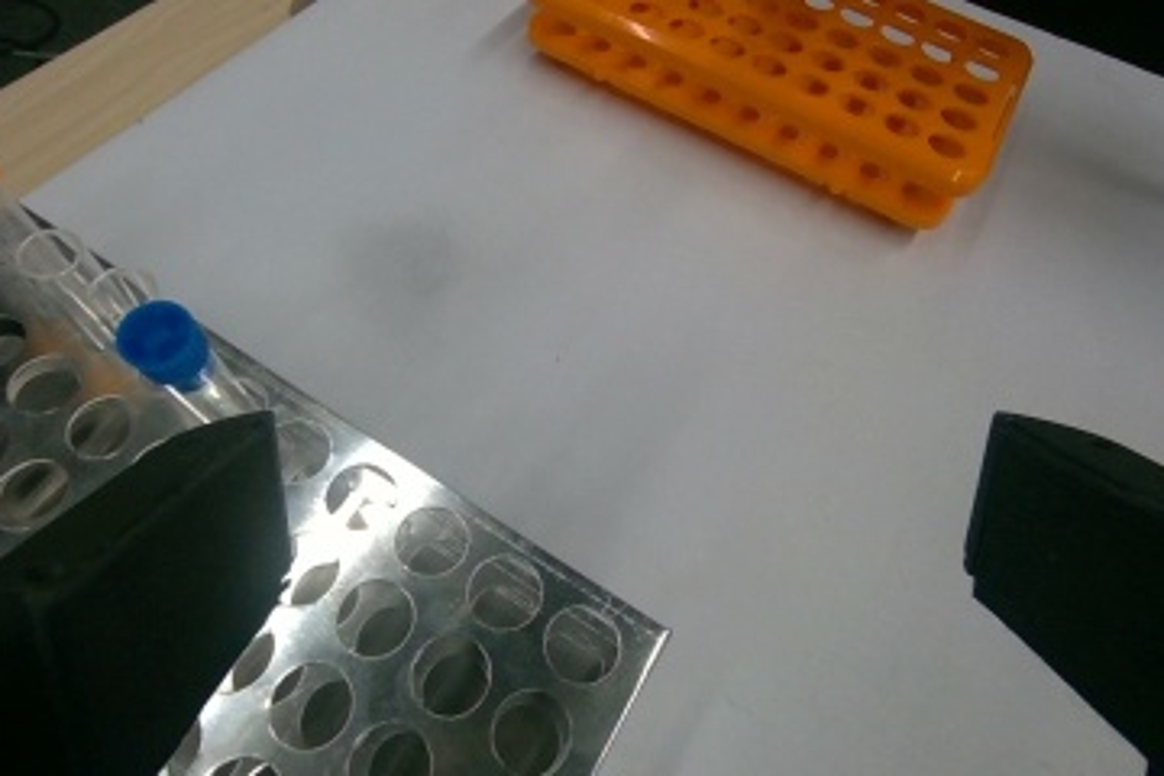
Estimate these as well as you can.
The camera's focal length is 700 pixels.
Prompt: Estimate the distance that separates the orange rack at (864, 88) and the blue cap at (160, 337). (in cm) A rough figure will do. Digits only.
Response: 32

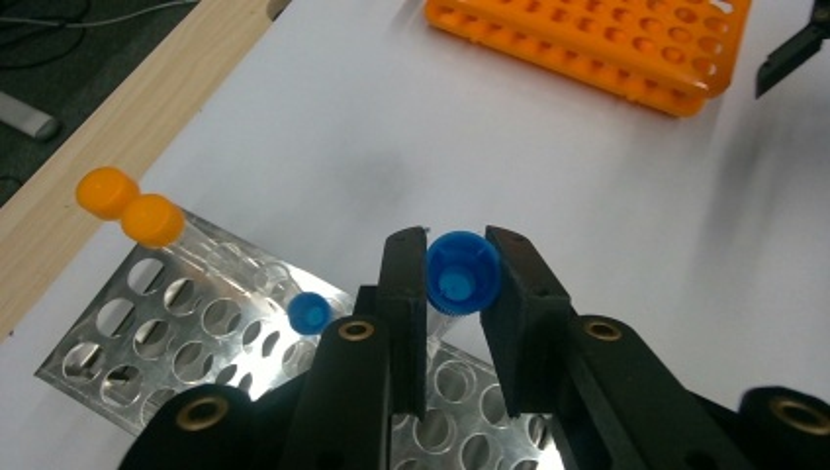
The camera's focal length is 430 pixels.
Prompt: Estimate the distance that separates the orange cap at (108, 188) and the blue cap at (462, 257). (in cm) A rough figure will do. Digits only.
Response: 16

